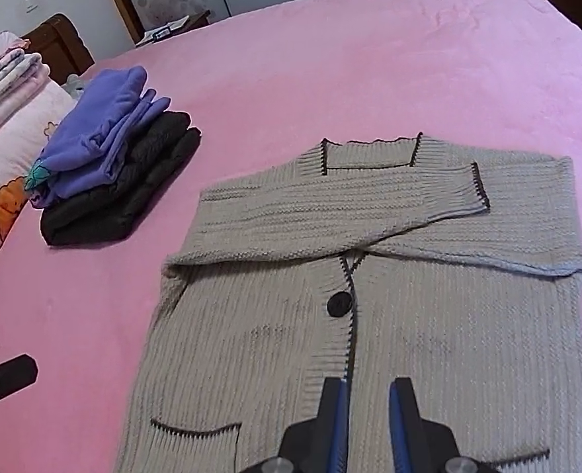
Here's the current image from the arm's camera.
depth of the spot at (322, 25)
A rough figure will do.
112 cm.
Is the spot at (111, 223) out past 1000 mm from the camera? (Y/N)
N.
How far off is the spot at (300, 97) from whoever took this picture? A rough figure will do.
79 cm.
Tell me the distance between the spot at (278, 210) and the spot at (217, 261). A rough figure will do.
10 cm.
